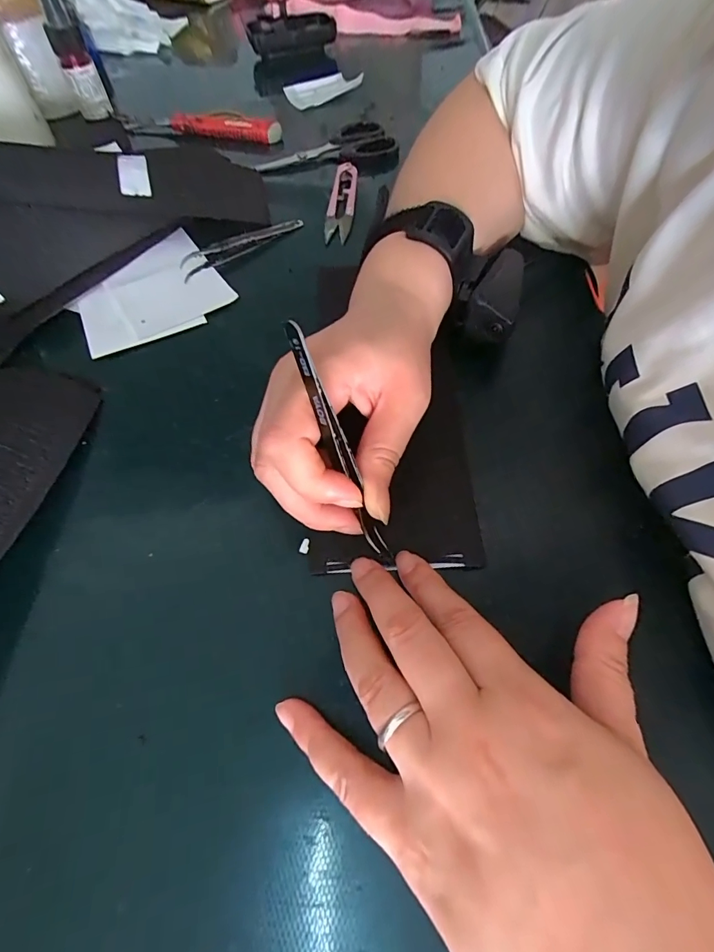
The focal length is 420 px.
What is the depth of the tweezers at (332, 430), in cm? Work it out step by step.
Edges: (285, 324), (386, 566)
Physical size across the view ≈ 11.0 cm
Size in the image = √((386 - 285)² + (566 - 324)²) = 262 px
Depth = focal length × physical size / size in the image = 420 × 11.0 / 262 = 17.6 cm
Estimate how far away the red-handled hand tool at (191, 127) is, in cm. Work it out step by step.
Edges: (120, 118), (282, 131)
Physical size across the view ≈ 16.9 cm
Size in the image = √((282 - 120)² + (131 - 118)²) = 163 px
Depth = focal length × physical size / size in the image = 420 × 16.9 / 163 = 43.5 cm
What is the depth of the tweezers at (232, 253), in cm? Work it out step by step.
Edges: (181, 270), (300, 219)
Physical size across the view ≈ 10.2 cm
Size in the image = √((300 - 181)² + (270 - 219)²) = 129 px
Depth = focal length × physical size / size in the image = 420 × 10.2 / 129 = 33.2 cm
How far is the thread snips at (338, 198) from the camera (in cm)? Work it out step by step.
Edges: (344, 162), (327, 245)
Physical size across the view ≈ 7.3 cm
Size in the image = √((344 - 327)² + (245 - 162)²) = 85 px
Depth = focal length × physical size / size in the image = 420 × 7.3 / 85 = 36.1 cm
